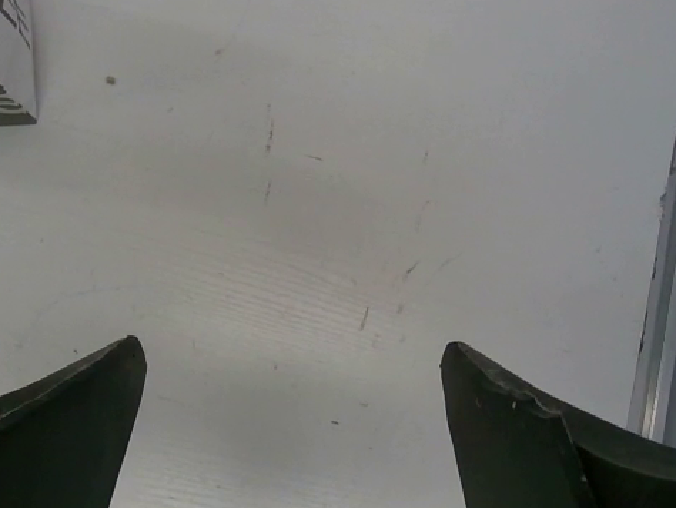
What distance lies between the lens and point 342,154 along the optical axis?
37.7 centimetres

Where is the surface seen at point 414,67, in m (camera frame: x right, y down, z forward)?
(0.052, -0.127, 0.394)

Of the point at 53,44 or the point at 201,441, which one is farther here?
the point at 53,44

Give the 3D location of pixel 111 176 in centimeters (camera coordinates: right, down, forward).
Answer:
(-14.6, -5.0, 35.7)

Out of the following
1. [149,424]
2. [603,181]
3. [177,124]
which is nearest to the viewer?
[149,424]

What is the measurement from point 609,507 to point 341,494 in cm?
29.8

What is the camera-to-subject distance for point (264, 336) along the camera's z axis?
1.149 ft

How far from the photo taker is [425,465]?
1.140 feet

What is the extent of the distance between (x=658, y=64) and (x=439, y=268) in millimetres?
223

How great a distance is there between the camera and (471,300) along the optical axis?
370 mm

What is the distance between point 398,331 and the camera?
36.1cm

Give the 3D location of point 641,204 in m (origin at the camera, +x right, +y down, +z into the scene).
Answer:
(0.210, -0.034, 0.397)

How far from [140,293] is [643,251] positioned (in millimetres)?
339

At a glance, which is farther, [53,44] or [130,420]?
[53,44]

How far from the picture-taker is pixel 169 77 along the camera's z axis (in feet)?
1.223

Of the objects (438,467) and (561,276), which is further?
(561,276)

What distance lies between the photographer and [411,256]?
0.370 meters

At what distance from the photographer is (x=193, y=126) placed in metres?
0.369

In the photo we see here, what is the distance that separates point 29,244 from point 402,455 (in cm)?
27.1

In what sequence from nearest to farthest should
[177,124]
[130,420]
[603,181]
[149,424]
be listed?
[130,420]
[149,424]
[177,124]
[603,181]

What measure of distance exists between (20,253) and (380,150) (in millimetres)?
240

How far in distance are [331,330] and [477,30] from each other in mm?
234

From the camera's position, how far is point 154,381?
0.337 metres
